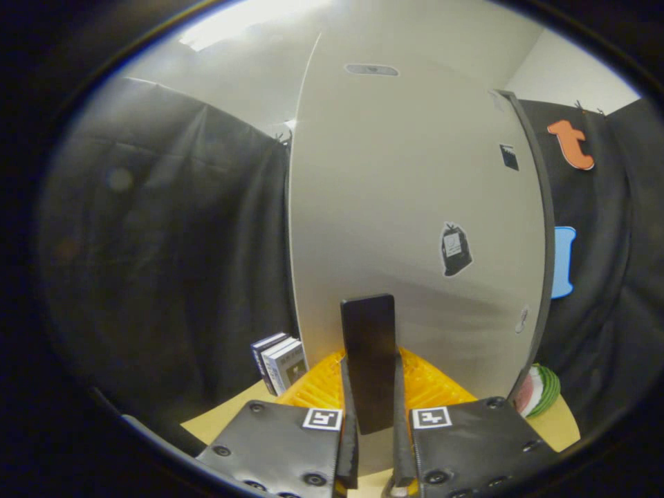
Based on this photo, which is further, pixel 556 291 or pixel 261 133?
pixel 261 133

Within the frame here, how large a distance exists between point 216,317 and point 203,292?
11.3 centimetres

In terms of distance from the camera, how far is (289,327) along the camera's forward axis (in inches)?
36.35

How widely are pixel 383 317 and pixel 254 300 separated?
0.785 metres

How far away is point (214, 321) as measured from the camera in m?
0.670

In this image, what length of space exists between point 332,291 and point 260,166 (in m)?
0.887

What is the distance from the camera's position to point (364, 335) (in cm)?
11.9

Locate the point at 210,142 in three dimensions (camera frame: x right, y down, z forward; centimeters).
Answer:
(-43.2, -40.4, 60.5)

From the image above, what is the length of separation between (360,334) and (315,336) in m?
0.030

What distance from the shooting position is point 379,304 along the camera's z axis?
0.403 ft

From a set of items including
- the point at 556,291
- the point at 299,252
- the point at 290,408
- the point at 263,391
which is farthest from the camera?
the point at 263,391

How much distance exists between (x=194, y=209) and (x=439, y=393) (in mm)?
756

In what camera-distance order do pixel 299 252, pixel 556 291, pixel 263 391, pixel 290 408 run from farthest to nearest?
1. pixel 263 391
2. pixel 556 291
3. pixel 299 252
4. pixel 290 408

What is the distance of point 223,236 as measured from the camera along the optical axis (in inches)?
28.27

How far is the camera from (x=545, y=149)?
0.452 m

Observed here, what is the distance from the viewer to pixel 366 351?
4.66 inches

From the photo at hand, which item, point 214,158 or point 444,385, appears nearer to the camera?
point 444,385

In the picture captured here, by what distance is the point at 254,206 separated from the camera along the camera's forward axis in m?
0.844

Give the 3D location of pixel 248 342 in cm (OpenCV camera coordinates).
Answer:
(-33.8, 39.6, 76.6)

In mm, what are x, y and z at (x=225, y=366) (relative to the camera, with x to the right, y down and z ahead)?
(-422, 480, 666)

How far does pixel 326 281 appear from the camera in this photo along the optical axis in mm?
135

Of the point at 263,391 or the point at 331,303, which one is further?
the point at 263,391

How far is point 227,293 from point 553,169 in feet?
4.124
